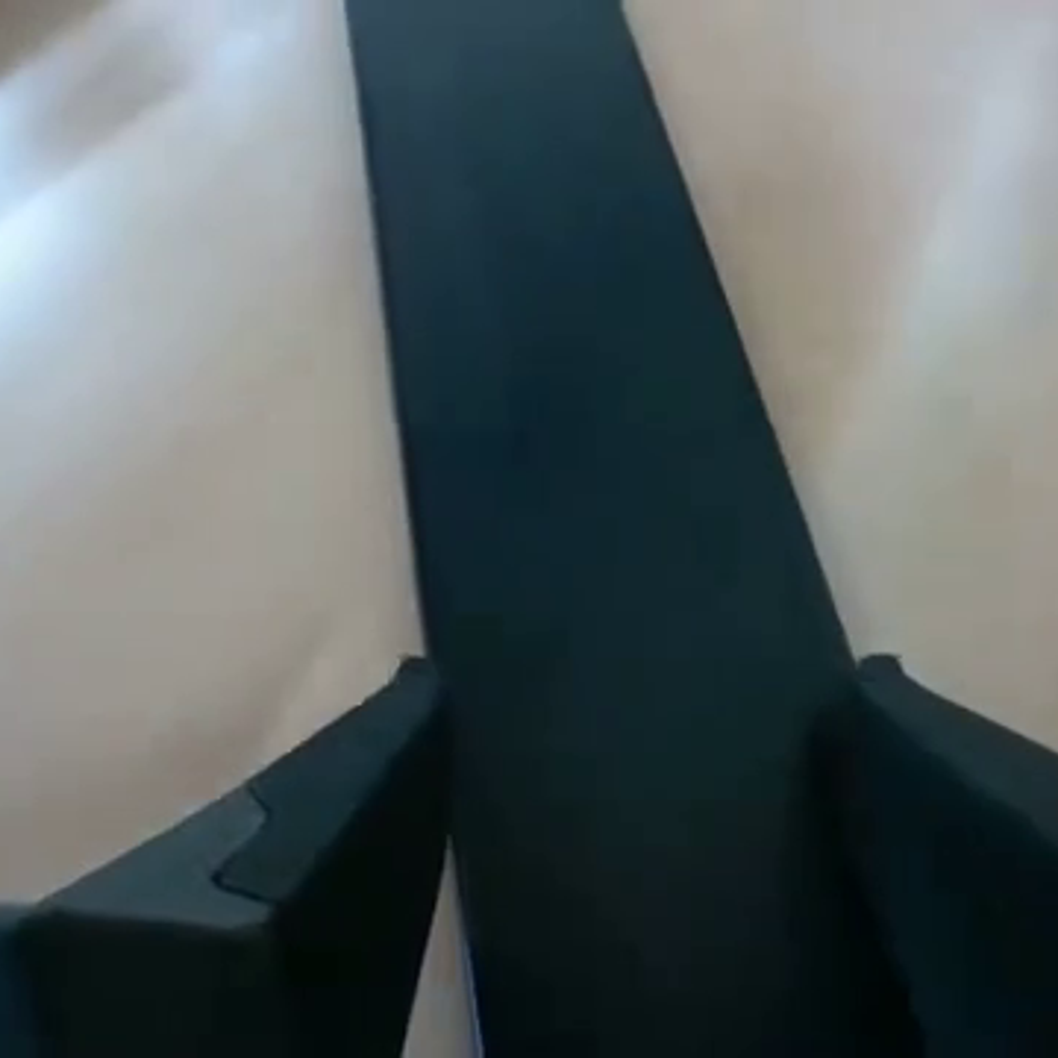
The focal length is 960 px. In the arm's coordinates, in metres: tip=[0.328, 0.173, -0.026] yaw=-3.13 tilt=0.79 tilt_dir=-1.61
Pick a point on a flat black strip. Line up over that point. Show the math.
Flat black strip: at (595, 559)
Spot straight below the gripper: (644, 703)
Error right in the picture ≈ -0.007 m
Error up in the picture ≈ 0.011 m
Picture right, in the arm's axes = (cos(yaw), sin(yaw)) = (cos(-3.13), sin(-3.13)) = (-1.000, -0.012)
Picture up, in the arm's axes = (-sin(yaw), cos(yaw)) = (0.012, -1.000)
Move = error right * picture right + error up * picture up = -0.007 * (-1.000, -0.012) + 0.011 * (0.012, -1.000) = (0.007, -0.011) m
Target = tip + move = (0.328, 0.173) + (0.007, -0.011) = (0.335, 0.162) m
Distance to move = sqrt(0.007^2 + (-0.011)^2) = 0.013 m
Lined up before moving (within 0.02 m)? 0.013 < 0.02, so yes
